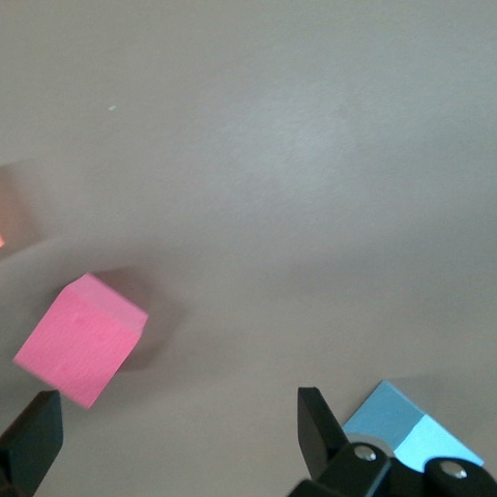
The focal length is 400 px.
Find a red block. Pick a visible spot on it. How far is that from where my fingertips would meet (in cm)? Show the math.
Where the fingertips would meet: pixel (180, 396), depth ≈ 16.4 cm
Red block: pixel (81, 339), depth ≈ 26.1 cm
Forward = object depth − fingertip depth = 26.1 − 16.4 = 9.7 cm
Right of the fingertips ≈ -7.1 cm
Down from the fingertips ≈ -0.2 cm
Total distance = √(forward² + right² + down²) = √(9.7² + (-7.1)² + (-0.2)²) = 12.0 cm
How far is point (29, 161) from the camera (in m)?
0.303
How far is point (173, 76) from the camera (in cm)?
30.4
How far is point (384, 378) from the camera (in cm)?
34.1
